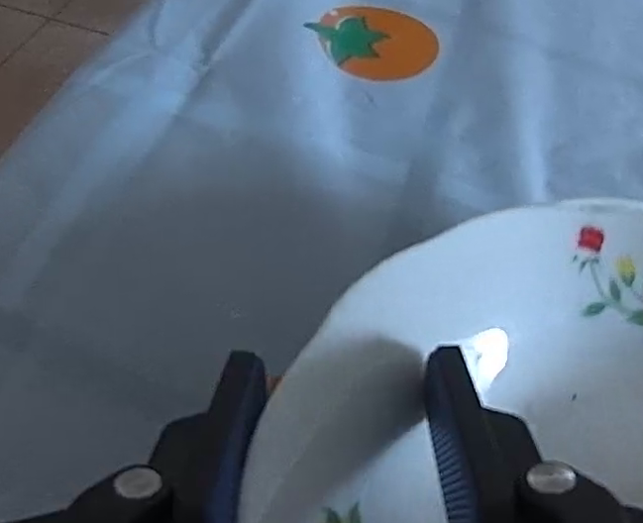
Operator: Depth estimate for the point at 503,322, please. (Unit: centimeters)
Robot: 14.6 centimetres
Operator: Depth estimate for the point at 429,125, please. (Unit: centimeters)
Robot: 22.1 centimetres
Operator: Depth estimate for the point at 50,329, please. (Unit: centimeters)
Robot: 16.4 centimetres
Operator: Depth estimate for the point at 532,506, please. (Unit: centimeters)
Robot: 7.4 centimetres
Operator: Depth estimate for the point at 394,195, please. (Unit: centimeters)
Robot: 20.2 centimetres
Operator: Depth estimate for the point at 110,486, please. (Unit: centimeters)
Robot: 8.2 centimetres
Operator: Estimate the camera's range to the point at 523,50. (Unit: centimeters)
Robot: 25.4 centimetres
